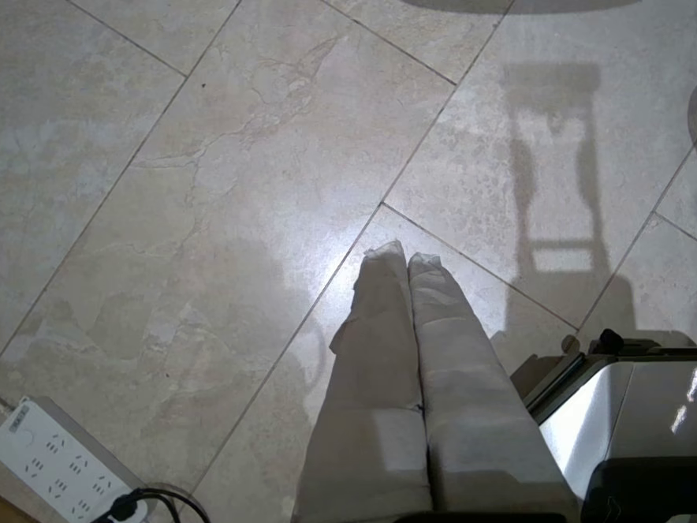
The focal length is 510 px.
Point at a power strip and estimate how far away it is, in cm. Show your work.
Pixel: (41, 444)
Opposite edges: (9, 416), (110, 506)
Size in the image = sqrt((110 - 9)**2 + (506 - 416)**2) = 135 px
Physical size ~ 18.3 cm
Distance from the camera = focal length * physical size / size in the image = 510 * 18.3 / 135 = 69.1 cm
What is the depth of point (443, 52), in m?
0.741
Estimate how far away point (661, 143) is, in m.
0.733
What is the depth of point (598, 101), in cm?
73.7
